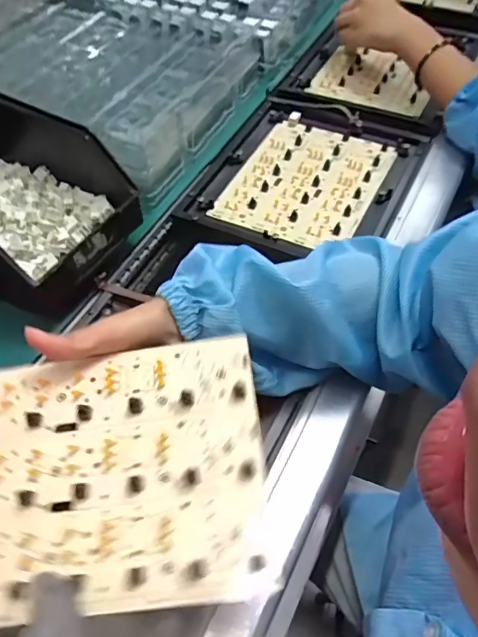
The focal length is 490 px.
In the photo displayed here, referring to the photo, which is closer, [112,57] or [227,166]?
[227,166]

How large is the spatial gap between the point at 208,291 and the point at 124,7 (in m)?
0.67

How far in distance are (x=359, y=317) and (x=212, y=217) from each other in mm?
267

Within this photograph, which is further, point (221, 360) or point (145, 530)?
point (221, 360)

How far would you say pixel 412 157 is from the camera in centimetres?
65.7

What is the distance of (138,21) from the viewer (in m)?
0.81

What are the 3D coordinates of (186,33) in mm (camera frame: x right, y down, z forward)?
(-76, -398, 766)

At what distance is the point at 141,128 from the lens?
0.63 metres

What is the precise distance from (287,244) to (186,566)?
391mm

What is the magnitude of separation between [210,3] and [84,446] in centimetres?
80.5

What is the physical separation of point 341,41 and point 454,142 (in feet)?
0.91

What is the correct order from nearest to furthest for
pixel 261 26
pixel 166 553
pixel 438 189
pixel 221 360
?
pixel 166 553, pixel 221 360, pixel 438 189, pixel 261 26

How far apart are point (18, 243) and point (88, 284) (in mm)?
91

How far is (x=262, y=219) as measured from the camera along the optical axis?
0.59m

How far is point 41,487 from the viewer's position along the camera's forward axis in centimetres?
29.3

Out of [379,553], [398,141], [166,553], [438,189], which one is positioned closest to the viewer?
[166,553]

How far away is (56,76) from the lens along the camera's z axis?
67.7 cm

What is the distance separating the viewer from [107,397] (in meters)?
0.33

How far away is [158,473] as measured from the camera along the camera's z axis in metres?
0.29

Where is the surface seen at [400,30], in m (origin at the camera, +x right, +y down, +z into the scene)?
(0.215, -0.376, 0.722)

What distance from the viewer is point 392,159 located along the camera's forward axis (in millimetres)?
661

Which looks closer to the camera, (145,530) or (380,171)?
(145,530)

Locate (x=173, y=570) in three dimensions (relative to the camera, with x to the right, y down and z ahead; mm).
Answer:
(-36, 140, 253)
